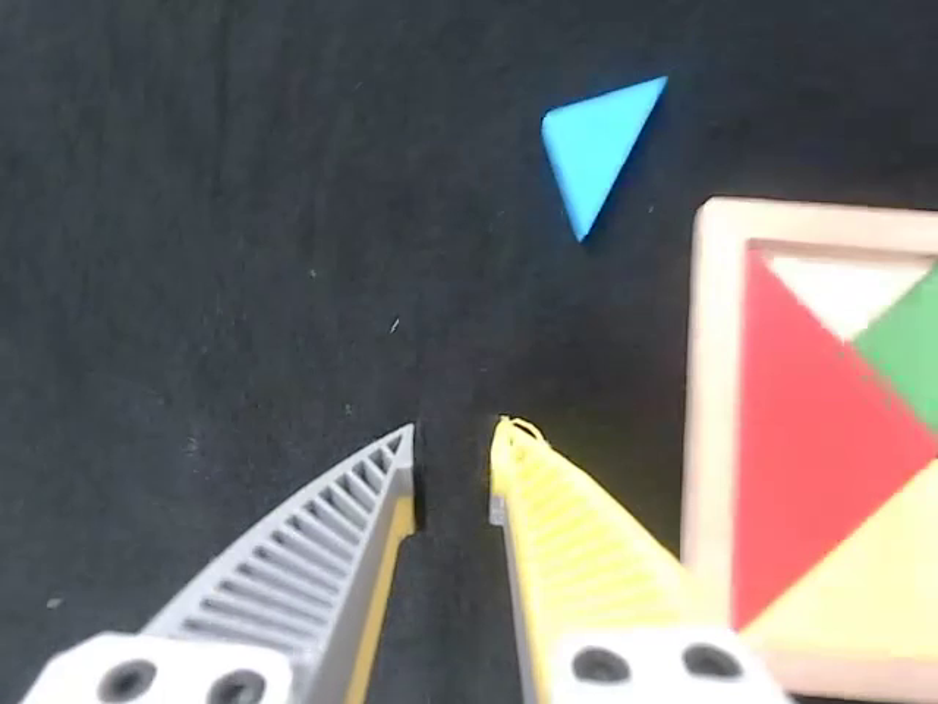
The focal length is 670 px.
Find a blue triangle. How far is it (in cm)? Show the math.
Position in the image: (603, 147)
Endpoints: (543, 117), (626, 160)
Size in the image = √((626 − 543)² + (160 − 117)²) = 93 px
True size ≈ 2.5 cm
Distance = focal length × true size / size in the image = 670 × 2.5 / 93 = 18.0 cm
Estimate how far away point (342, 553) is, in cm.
9.7
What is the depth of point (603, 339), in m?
0.18
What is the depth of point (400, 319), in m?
0.18
